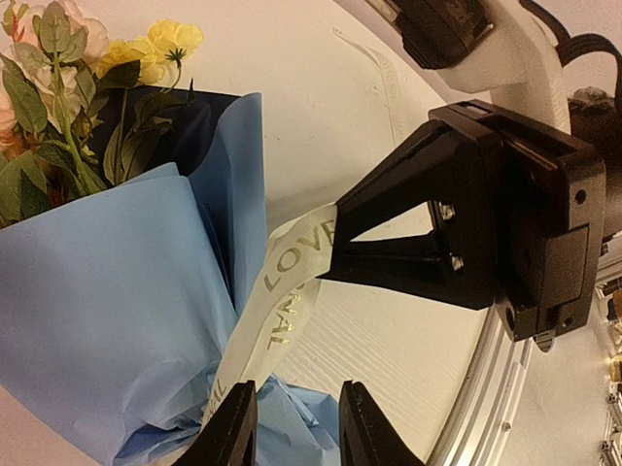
- camera depth of the point at (131, 324): 0.119 m.
- camera depth of the point at (104, 105): 0.231 m.
- camera depth of the point at (39, 227): 0.099 m.
- camera depth of the point at (111, 445): 0.112 m.
